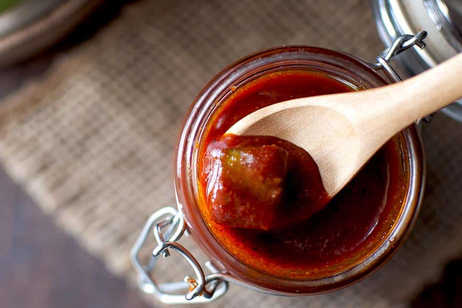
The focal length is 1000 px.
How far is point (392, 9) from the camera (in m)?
0.311
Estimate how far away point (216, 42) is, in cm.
36.0
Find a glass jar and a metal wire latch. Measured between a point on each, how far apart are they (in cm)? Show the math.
Glass jar: at (343, 75), depth ≈ 29.4 cm
Metal wire latch: at (176, 229), depth ≈ 29.9 cm
Offset across the image ≈ 6.7 cm
Depth offset = 29.9 − 29.4 = 0.5 cm
Total distance = √(offset across the image² + depth offset²) = √(6.7² + 0.5²) = 6.7 cm
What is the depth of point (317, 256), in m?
0.289
